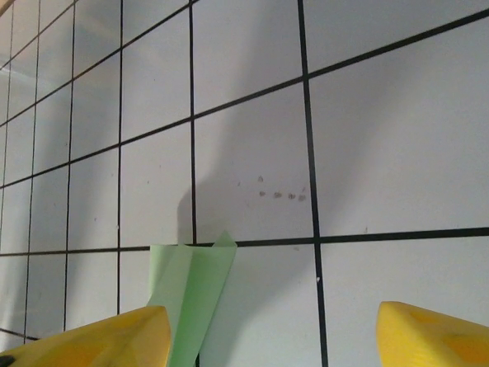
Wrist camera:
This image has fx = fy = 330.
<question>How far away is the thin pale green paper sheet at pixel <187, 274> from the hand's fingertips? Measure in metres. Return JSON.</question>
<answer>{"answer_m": 0.161}</answer>
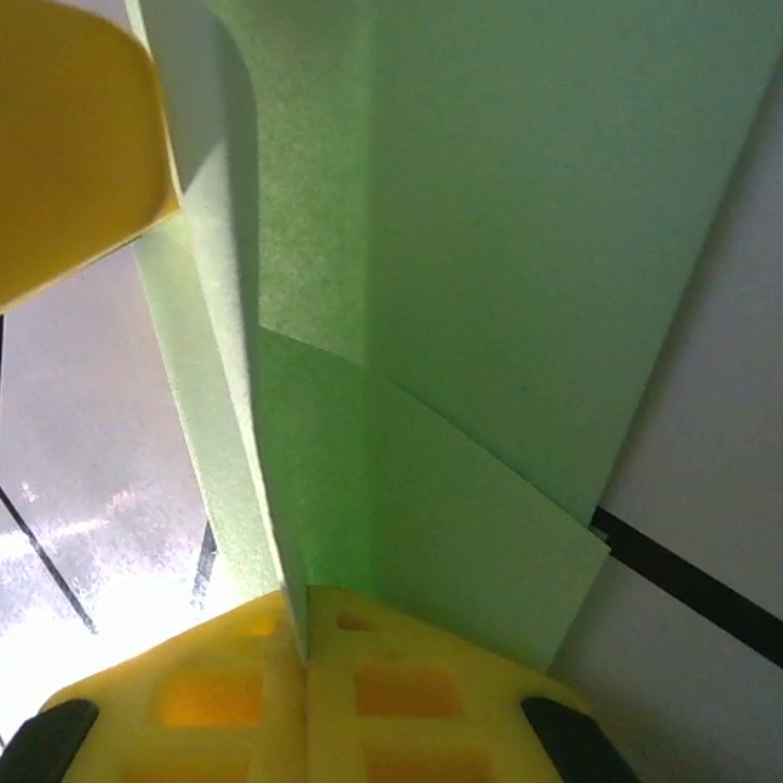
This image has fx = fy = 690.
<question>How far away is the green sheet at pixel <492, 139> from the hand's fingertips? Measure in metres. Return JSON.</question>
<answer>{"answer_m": 0.066}</answer>
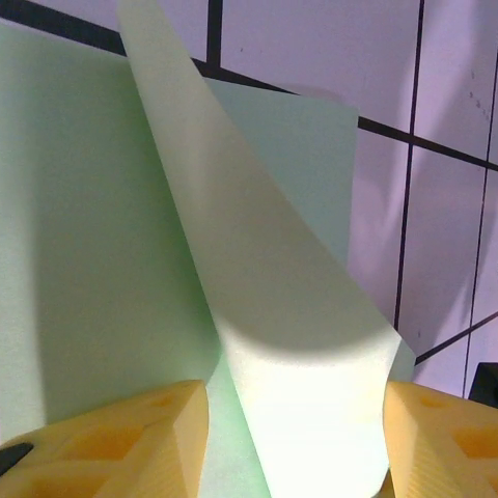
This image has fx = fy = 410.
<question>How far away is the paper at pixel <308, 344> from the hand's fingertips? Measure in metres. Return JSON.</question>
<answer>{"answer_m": 0.016}</answer>
